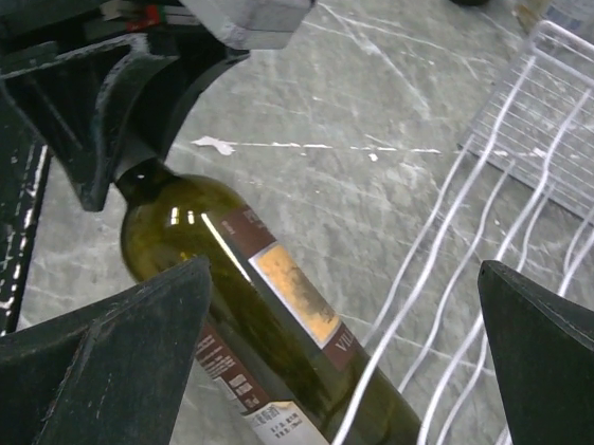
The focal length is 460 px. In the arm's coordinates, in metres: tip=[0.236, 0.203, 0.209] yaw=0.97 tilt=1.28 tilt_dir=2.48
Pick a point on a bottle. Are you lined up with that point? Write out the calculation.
Bottle: at (281, 354)
Going straight down, the gripper lands at: (312, 322)
Gap right in the picture ~ -0.015 m
Gap up in the picture ~ -0.015 m
Picture right, in the arm's axes = (cos(yaw), sin(yaw)) = (cos(0.97), sin(0.97)) = (0.565, 0.825)
Picture up, in the arm's axes = (-sin(yaw), cos(yaw)) = (-0.825, 0.565)
Move = gap right * picture right + gap up * picture up = -0.015 * (0.565, 0.825) + (-0.015) * (-0.825, 0.565) = (0.004, -0.021) m
New position = tip + move = (0.236, 0.203) + (0.004, -0.021) = (0.240, 0.182) m
Length of the move = sqrt(0.004**2 + (-0.021)**2) = 0.021 m
Lined up (within 0.02 m)? 0.021 >= 0.02, so no
